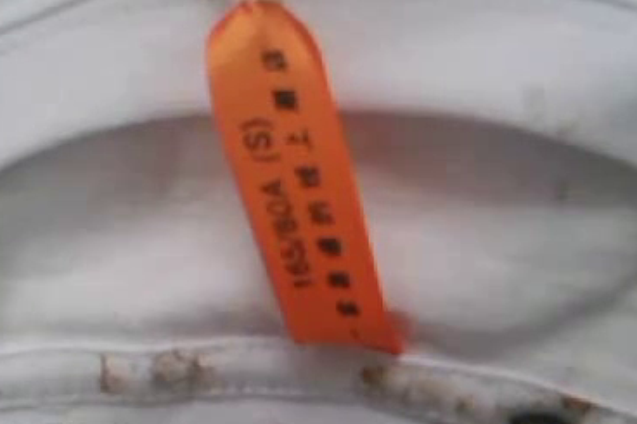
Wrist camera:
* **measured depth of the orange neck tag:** 4 inches
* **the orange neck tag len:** 2 inches
